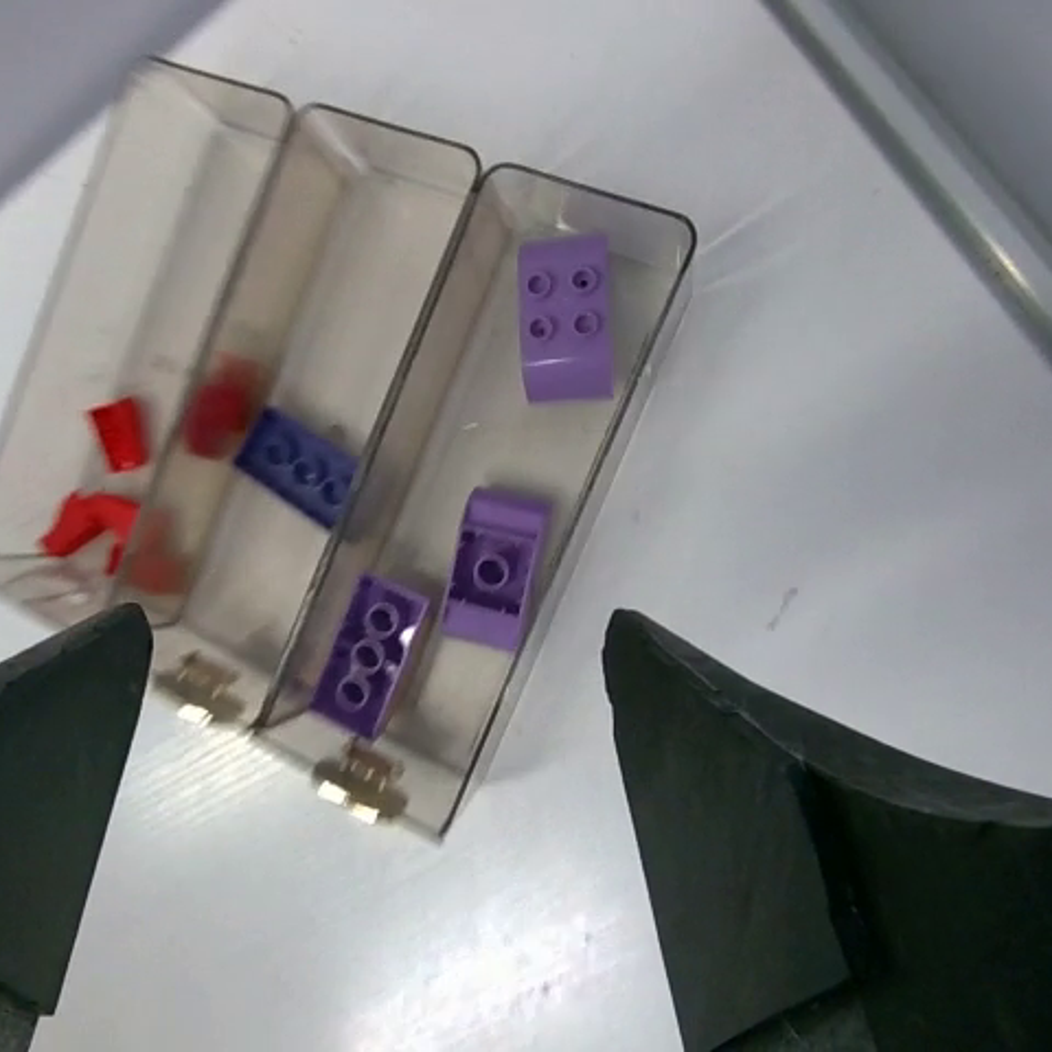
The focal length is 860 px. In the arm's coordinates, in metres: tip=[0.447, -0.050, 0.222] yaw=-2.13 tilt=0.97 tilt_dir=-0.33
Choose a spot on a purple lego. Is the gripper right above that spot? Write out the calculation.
Purple lego: at (564, 272)
Where the gripper would land: (563, 594)
Gap right in the image ≈ 0.009 m
Gap up in the image ≈ 0.116 m
Image right, in the arm's axes = (cos(yaw), sin(yaw)) = (cos(-2.13), sin(-2.13)) = (-0.531, -0.848)
Image up, in the arm's axes = (-sin(yaw), cos(yaw)) = (0.848, -0.531)
Move = gap right × image right + gap up × image up = 0.009 × (-0.531, -0.848) + 0.116 × (0.848, -0.531) = (0.094, -0.069) m
Goal = tip + move = (0.447, -0.050) + (0.094, -0.069) = (0.541, -0.119) m
Length of the move = √(0.094² + (-0.069)²) = 0.117 m
Lined up (within 0.02 m)? 0.117 ≥ 0.02, so no
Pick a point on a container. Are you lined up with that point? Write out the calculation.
Container: at (193, 136)
Where the gripper would land: (563, 594)
Gap right in the image ≈ -0.158 m
Gap up in the image ≈ 0.205 m
Image right, in the arm's axes = (cos(yaw), sin(yaw)) = (cos(-2.13), sin(-2.13)) = (-0.531, -0.848)
Image up, in the arm's axes = (-sin(yaw), cos(yaw)) = (0.848, -0.531)
Move = gap right × image right + gap up × image up = -0.158 × (-0.531, -0.848) + 0.205 × (0.848, -0.531) = (0.258, 0.025) m
Goal = tip + move = (0.447, -0.050) + (0.258, 0.025) = (0.705, -0.025) m
Length of the move = √(0.258² + 0.025²) = 0.259 m
Lined up (within 0.02 m)? 0.259 ≥ 0.02, so no
